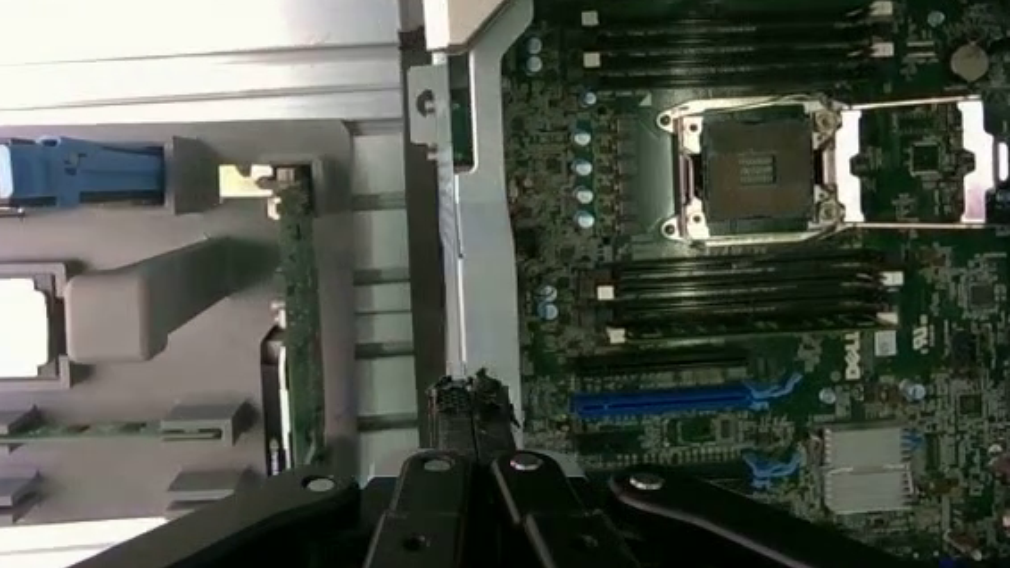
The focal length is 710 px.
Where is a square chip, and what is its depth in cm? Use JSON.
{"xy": [757, 170], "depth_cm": 36.0}
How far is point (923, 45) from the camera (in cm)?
36.2
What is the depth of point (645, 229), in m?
0.359
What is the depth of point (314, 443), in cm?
33.2
